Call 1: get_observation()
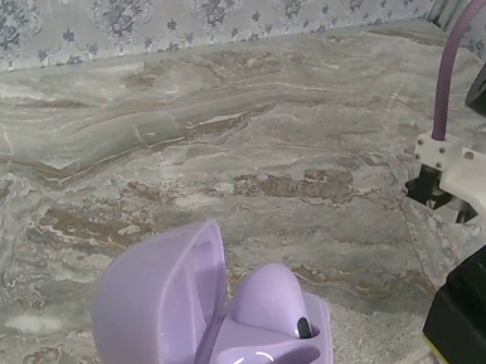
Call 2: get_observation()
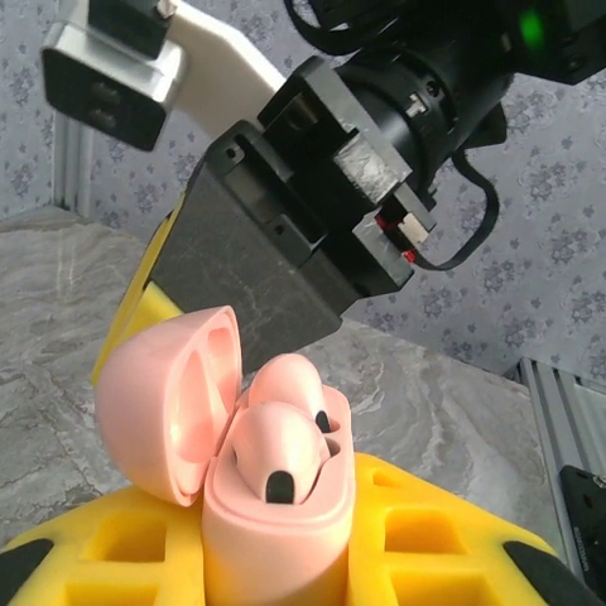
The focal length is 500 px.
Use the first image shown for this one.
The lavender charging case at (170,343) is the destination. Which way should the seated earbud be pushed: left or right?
Left
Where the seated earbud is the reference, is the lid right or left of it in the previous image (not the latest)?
Left
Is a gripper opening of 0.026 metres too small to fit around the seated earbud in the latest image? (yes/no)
No
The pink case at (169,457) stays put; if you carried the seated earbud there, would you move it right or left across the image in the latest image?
Left
